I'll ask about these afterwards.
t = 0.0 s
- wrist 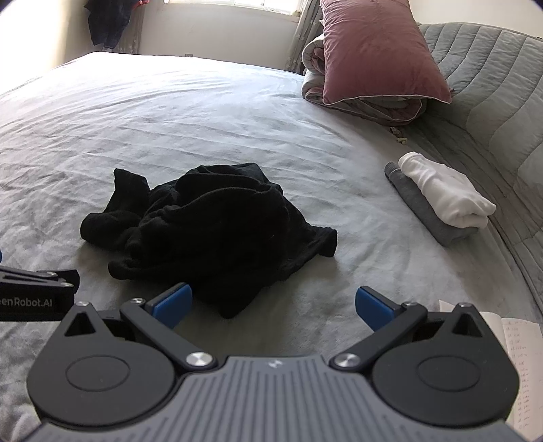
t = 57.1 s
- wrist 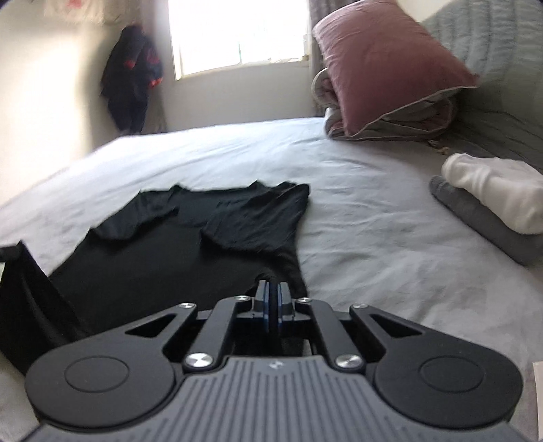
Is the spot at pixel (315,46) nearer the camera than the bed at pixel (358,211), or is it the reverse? bed at pixel (358,211)
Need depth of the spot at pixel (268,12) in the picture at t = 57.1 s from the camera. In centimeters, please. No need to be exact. 191
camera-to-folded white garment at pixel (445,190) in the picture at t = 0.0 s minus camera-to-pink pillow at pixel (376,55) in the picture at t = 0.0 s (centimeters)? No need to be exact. -23
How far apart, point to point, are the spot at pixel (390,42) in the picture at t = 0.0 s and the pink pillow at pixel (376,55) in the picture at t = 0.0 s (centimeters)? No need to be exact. 7
